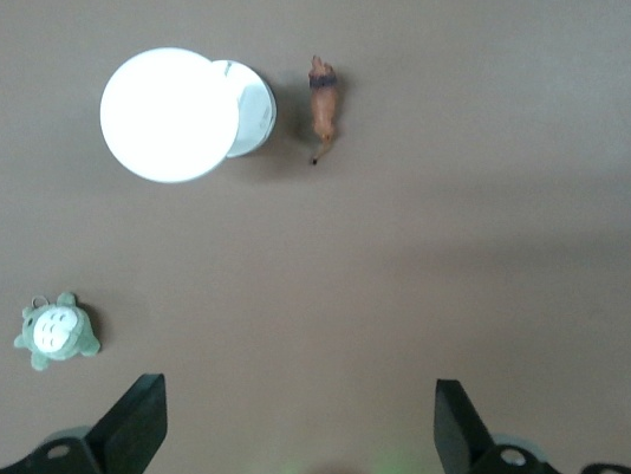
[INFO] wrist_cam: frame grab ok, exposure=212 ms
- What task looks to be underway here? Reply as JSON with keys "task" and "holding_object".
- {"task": "unclear, possibly getting ready to pick something up", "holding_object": false}
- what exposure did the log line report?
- 212 ms
- From the camera, how far is the surface at (429, 358)?
- It's about 669 mm away.
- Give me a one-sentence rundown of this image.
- Two black gripper fingers are open over a plain beige surface holding a bright white round object with a pale round part beside it, a small brown animal figure and a pale green plush with a ring on it.
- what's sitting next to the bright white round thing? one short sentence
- A small brown animal figure is next to it, on its right.
